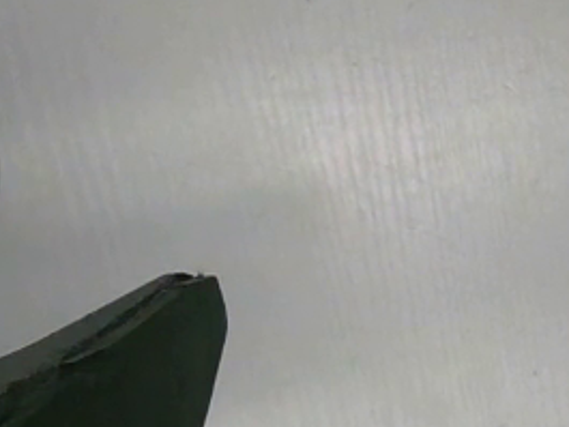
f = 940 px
Prompt: In terms of depth, which comes first from the camera: point (179, 389) or point (99, 140)?
Response: point (179, 389)

Prompt: Tell me the distance from the viewpoint to point (421, 367). (in cm)
Response: 35.4 centimeters

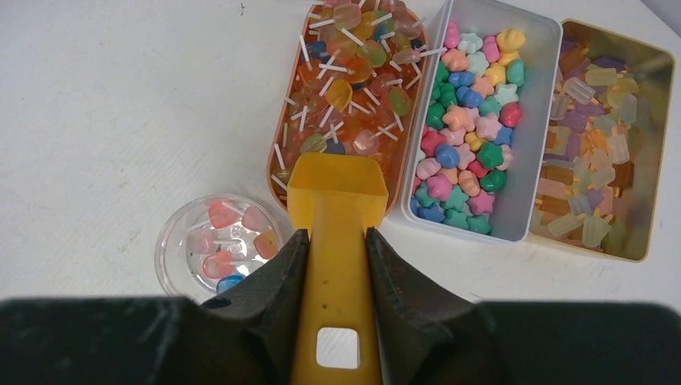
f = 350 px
Prompt: In terms of depth, which comes first from the camera: point (408, 297) or point (545, 182)?
Response: point (408, 297)

Prompt: Tell me the distance from the viewpoint to point (193, 294). (in cm)
Response: 28.3 centimeters

